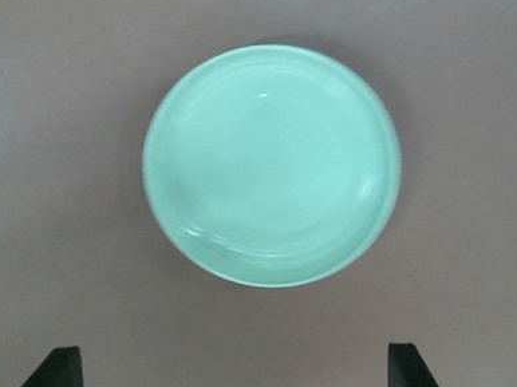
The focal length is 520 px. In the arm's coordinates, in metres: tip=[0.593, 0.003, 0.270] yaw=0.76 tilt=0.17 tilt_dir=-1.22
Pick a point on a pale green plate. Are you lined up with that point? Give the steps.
Pale green plate: at (271, 164)
Where the gripper would land: (275, 151)
Offset right in the image ≈ -0.003 m
Offset up in the image ≈ -0.011 m
Image right, in the arm's axes = (cos(yaw), sin(yaw)) = (cos(0.76), sin(0.76)) = (0.725, 0.689)
Image up, in the arm's axes = (-sin(yaw), cos(yaw)) = (-0.689, 0.725)
Move = offset right × image right + offset up × image up = -0.003 × (0.725, 0.689) + (-0.011) × (-0.689, 0.725) = (0.005, -0.010) m
Target = tip + move = (0.593, 0.003) + (0.005, -0.010) = (0.598, -0.007) m
Length of the move = √(0.005² + (-0.010)²) = 0.011 m
Lined up (within 0.02 m)? 0.011 < 0.02, so yes
